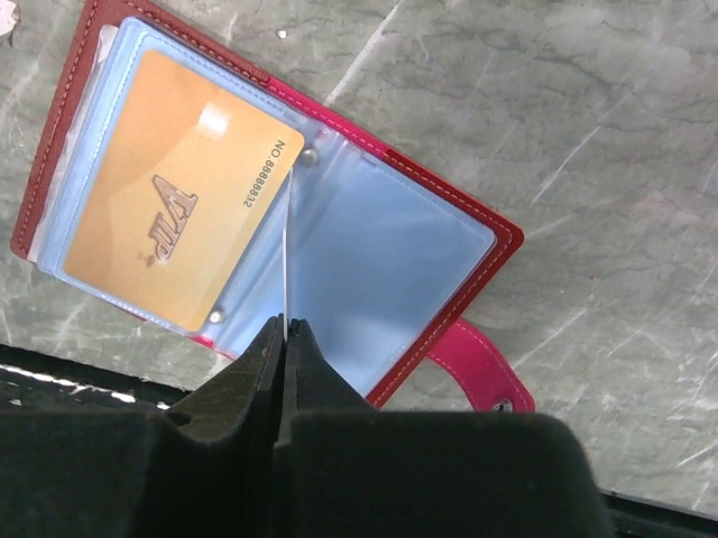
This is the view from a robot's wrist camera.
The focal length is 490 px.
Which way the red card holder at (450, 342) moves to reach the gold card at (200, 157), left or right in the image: left.
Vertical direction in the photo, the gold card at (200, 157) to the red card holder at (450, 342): down.
